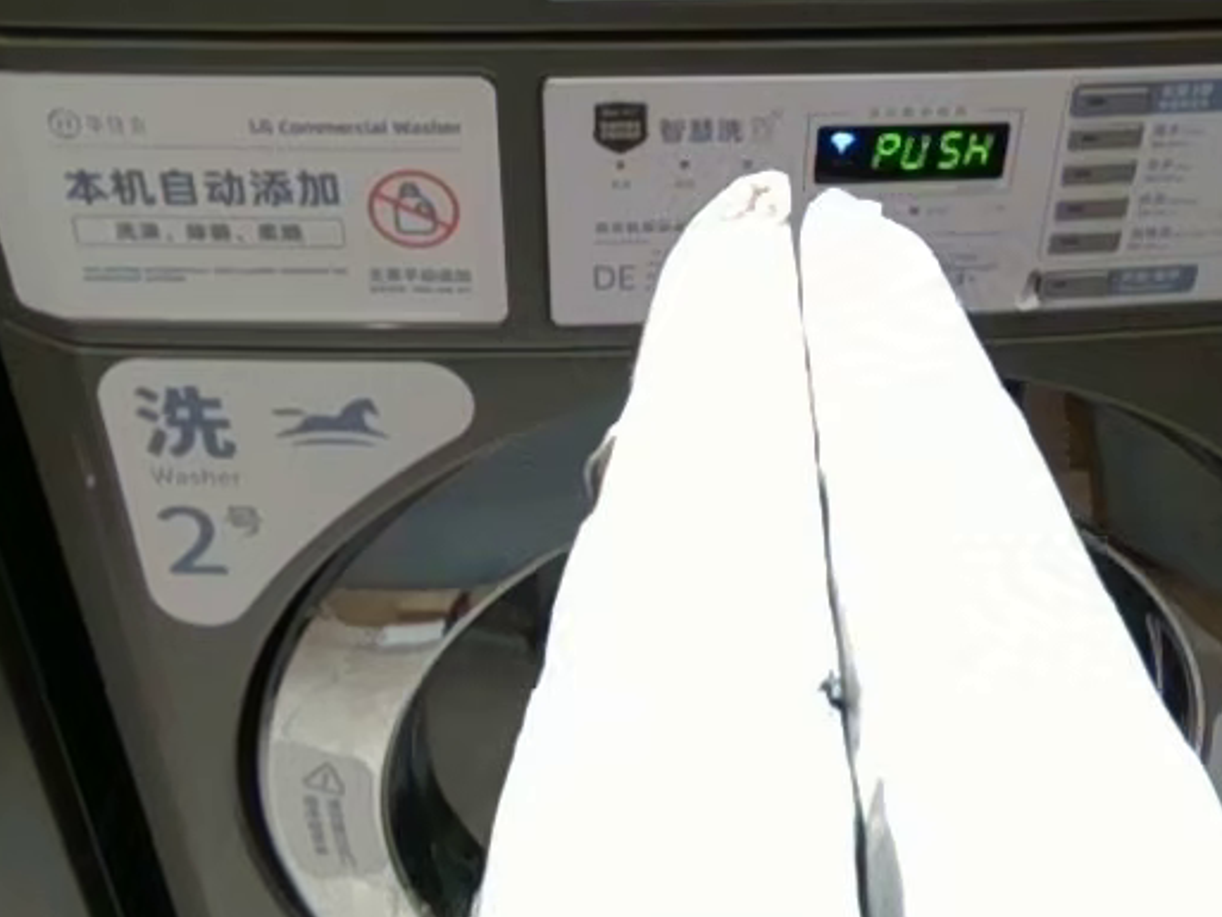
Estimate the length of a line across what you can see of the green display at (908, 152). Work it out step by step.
Physical size ~ 7.0 cm
Endpoints: (812, 155), (1005, 150)
Apparent size = sqrt((1005 - 812)**2 + (155 - 150)**2) = 193 px
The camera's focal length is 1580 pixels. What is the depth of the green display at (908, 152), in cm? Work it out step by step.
Depth = focal length * physical size / apparent size = 1580 * 7.0 / 193 = 57.3 cm
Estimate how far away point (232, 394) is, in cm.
62.0
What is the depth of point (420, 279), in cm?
58.9
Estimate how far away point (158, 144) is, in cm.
55.2
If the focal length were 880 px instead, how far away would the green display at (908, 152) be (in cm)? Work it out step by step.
Depth = focal length * physical size / apparent size = 880 * 7.0 / 193 = 31.9 cm
